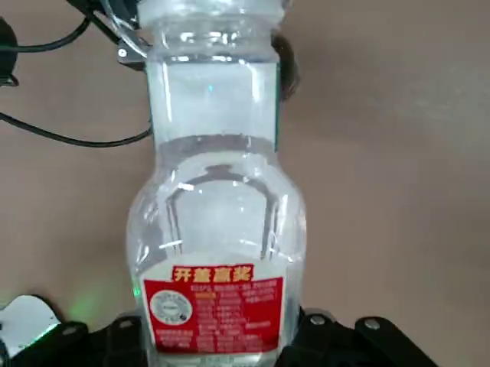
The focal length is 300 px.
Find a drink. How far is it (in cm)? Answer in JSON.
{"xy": [218, 228], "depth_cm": 10.7}
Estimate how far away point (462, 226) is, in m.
0.489
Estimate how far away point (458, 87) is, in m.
0.458
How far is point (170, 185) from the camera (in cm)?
11.5
